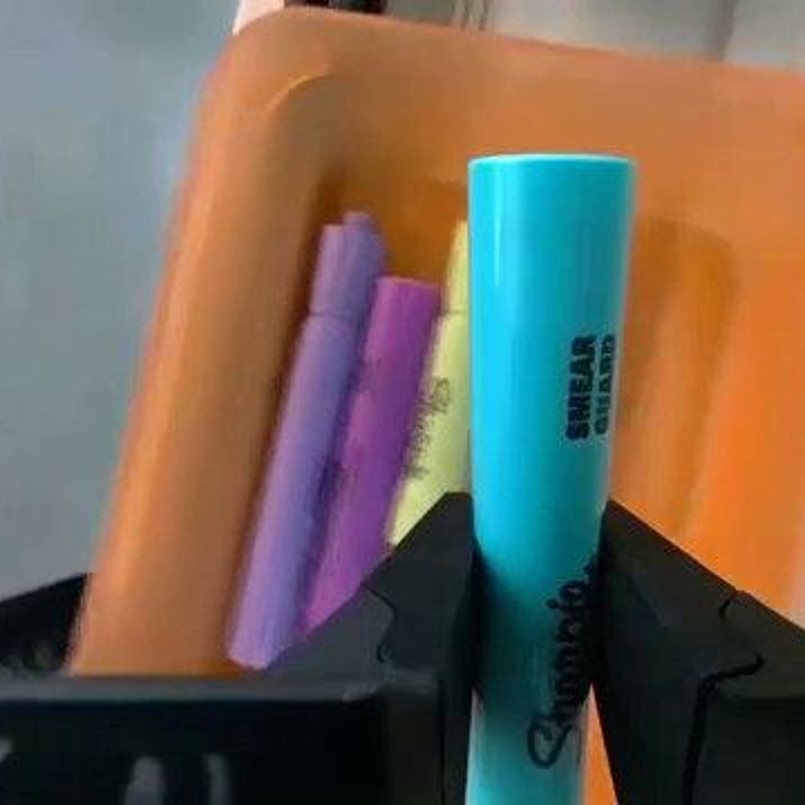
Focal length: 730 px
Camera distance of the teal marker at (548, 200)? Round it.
about 3 inches
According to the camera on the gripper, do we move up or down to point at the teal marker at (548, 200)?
up
